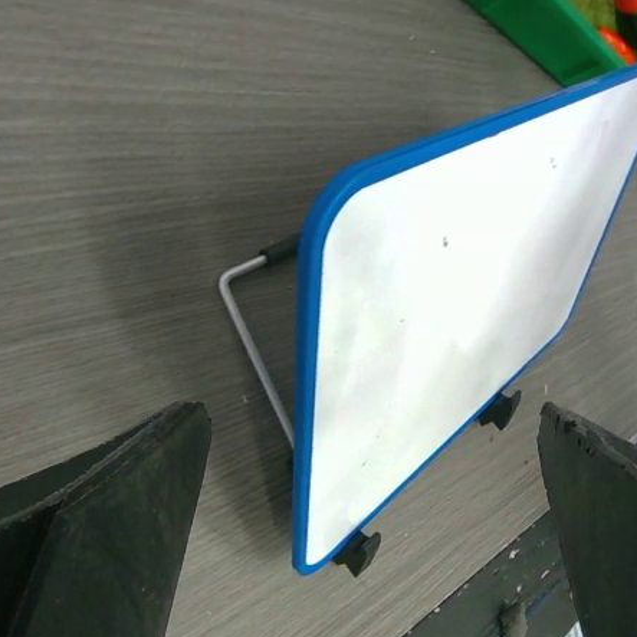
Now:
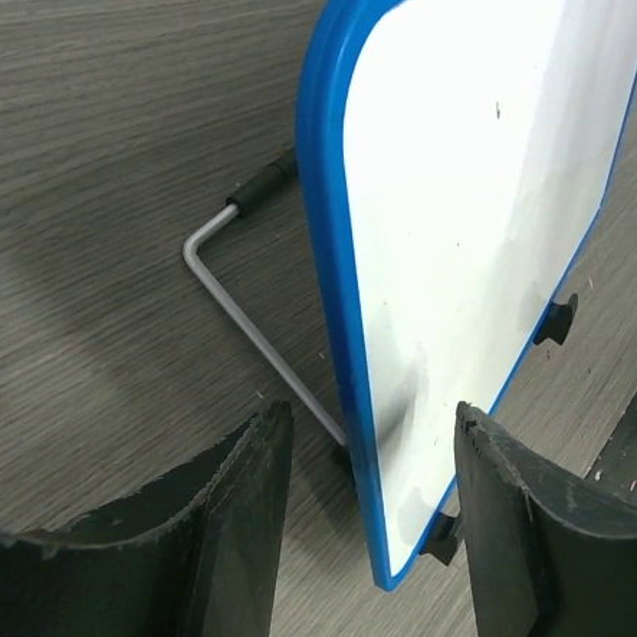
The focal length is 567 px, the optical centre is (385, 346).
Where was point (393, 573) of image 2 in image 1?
[308, 560]
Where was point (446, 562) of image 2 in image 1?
[355, 577]
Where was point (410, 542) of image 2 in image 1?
[326, 548]
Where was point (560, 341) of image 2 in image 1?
[500, 427]
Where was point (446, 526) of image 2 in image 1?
[360, 542]
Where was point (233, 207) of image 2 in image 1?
[263, 258]
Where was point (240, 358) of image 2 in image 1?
[238, 368]
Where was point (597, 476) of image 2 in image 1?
[512, 555]
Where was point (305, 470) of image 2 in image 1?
[263, 467]
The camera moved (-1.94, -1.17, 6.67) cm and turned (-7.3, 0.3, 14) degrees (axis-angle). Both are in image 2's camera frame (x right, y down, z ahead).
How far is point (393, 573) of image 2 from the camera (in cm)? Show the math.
Match in image 1: (308, 560)
Lens distortion: small
Corrected for the turn = (308, 560) rotated by (7.3, -0.3, -14) degrees = (352, 494)
Disparity in y = 494 − 573 = -79 px
Pixels from centre = 494 − 346 = 148 px
Depth = (focal length × move down − pixels from centre × move ahead) ÷ disparity = (567 × (-1.17) − 148 × 6.67) ÷ (-79) = (-663.39 − 987.16) ÷ (-79) = -1650.55 ÷ (-79) = 20.9 cm
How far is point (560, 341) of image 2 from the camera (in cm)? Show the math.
Match in image 1: (500, 427)
Lens distortion: small
Corrected for the turn = (500, 427) rotated by (7.3, -0.3, -14) degrees = (503, 325)
Disparity in x = 503 − 560 = -57 px
Pixels from centre = 503 − 385 = 118 px
Depth = (focal length × move right − pixels from centre × move ahead) ÷ disparity = (567 × (-1.94) − 118 × 6.67) ÷ (-57) = (-1099.98 − 787.06) ÷ (-57) = -1887.04 ÷ (-57) = 33.1 cm
